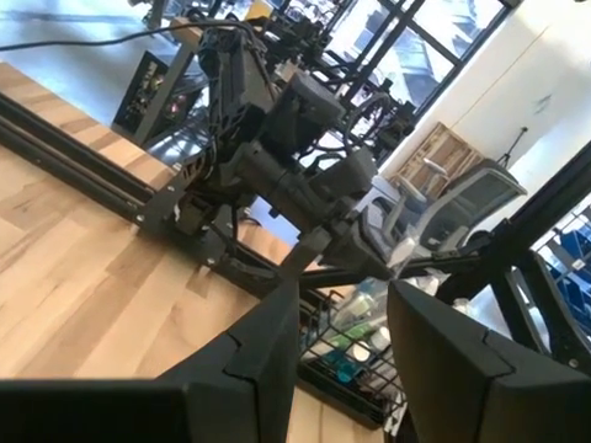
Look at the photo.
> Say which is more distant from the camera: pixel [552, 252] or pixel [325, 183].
Pixel [552, 252]
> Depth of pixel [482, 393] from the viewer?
Roughly 0.059 meters
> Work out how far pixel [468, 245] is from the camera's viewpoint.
Roughly 0.531 meters
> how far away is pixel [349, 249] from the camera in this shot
Roughly 0.425 meters
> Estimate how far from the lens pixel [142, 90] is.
Roughly 2.276 meters
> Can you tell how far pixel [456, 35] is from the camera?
Roughly 3.602 meters
